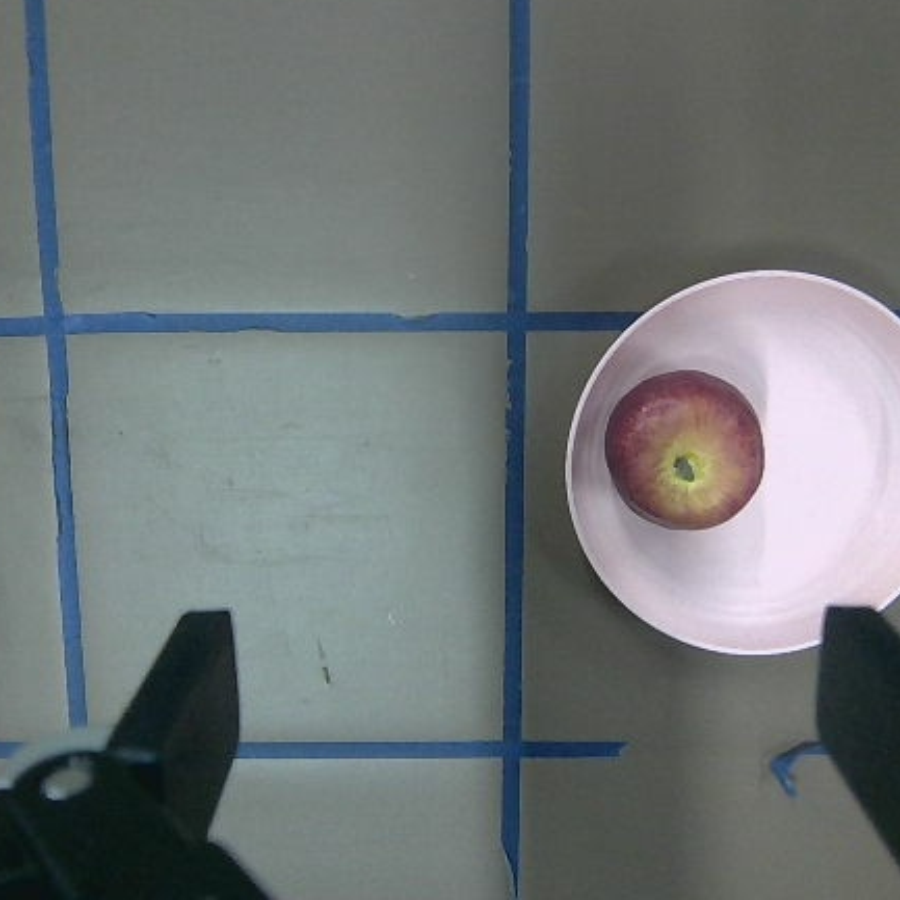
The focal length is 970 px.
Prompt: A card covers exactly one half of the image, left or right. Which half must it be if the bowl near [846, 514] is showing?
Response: left

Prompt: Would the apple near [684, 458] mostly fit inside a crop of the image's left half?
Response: no

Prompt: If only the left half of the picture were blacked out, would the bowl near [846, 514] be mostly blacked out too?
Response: no

